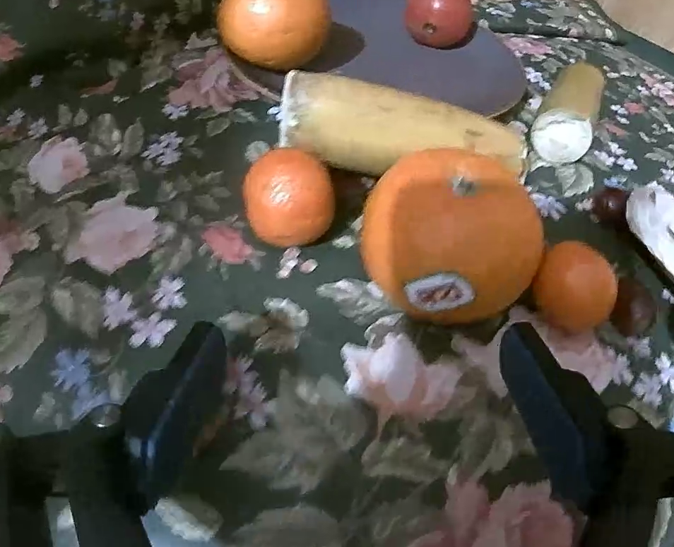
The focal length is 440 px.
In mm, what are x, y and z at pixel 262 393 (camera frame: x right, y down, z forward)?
(-22, 36, 124)

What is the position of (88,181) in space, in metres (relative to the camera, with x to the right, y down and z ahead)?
(-0.120, -0.040, 0.181)

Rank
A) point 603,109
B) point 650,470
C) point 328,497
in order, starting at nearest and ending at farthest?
point 650,470 < point 328,497 < point 603,109

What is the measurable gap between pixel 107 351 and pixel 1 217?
10.6cm

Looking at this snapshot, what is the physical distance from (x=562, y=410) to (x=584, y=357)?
7.5 cm

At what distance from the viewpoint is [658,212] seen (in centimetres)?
14.3

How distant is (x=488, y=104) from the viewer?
0.732ft

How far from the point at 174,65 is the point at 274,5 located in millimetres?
82

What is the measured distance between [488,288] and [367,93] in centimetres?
8.8

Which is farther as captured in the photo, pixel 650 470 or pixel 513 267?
pixel 513 267

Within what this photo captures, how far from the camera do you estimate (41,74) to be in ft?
0.673

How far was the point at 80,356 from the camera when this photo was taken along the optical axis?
121 millimetres

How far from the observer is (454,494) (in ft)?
0.358

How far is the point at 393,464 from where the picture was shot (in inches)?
4.50

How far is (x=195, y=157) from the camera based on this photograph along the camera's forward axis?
197mm

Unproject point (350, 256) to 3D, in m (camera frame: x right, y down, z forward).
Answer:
(0.005, -0.006, 0.166)

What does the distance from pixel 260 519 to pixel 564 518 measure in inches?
3.49

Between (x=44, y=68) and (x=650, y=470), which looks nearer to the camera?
(x=650, y=470)

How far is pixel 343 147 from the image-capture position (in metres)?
0.160

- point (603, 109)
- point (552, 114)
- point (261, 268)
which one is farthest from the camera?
point (603, 109)

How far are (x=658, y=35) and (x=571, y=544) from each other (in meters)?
0.499

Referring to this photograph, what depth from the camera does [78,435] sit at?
0.068 metres

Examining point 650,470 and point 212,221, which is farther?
point 212,221
